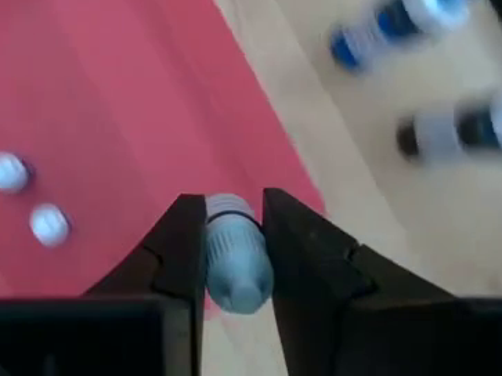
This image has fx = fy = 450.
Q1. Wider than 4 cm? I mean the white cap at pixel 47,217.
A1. no

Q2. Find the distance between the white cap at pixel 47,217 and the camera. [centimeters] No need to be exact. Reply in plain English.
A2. The range from the camera to the white cap at pixel 47,217 is 26 cm.

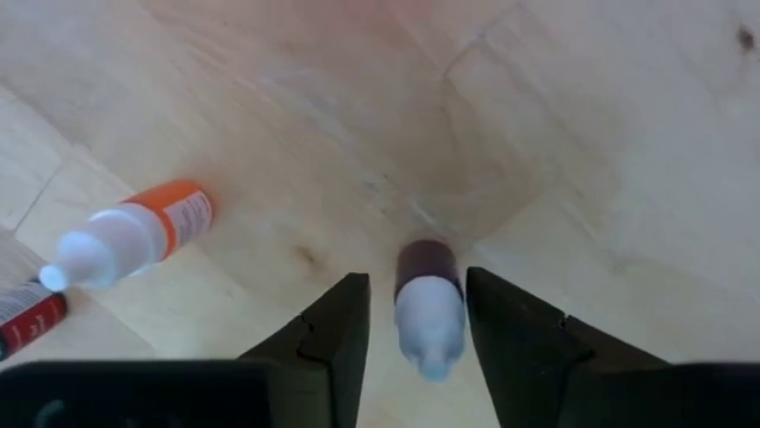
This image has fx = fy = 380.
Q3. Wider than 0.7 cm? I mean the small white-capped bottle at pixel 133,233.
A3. yes

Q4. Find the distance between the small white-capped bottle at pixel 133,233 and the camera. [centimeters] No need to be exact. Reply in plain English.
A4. The range from the camera to the small white-capped bottle at pixel 133,233 is 9 cm.

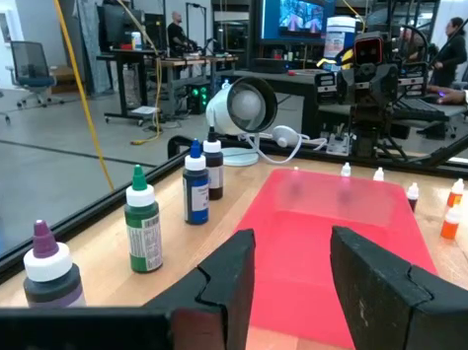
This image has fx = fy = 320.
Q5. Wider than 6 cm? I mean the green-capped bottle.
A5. no

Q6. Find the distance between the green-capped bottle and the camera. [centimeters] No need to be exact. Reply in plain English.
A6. The range from the camera to the green-capped bottle is 32 cm.

